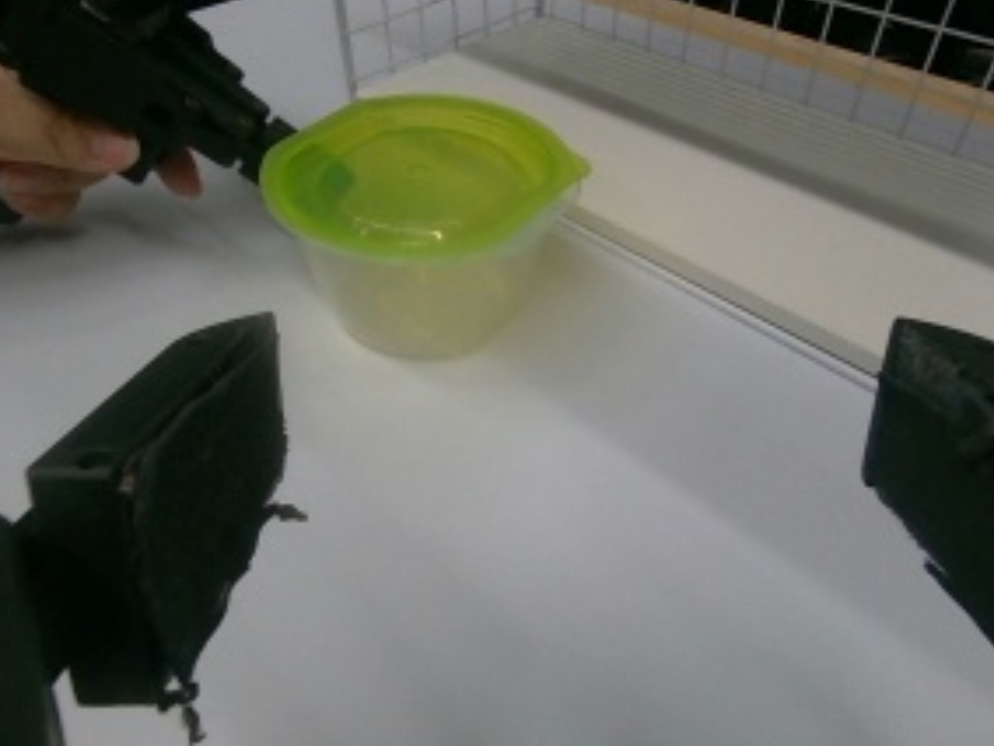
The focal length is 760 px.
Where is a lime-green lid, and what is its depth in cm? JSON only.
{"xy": [414, 176], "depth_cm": 29.6}
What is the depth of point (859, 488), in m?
0.238
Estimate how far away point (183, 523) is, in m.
0.072
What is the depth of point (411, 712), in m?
0.190
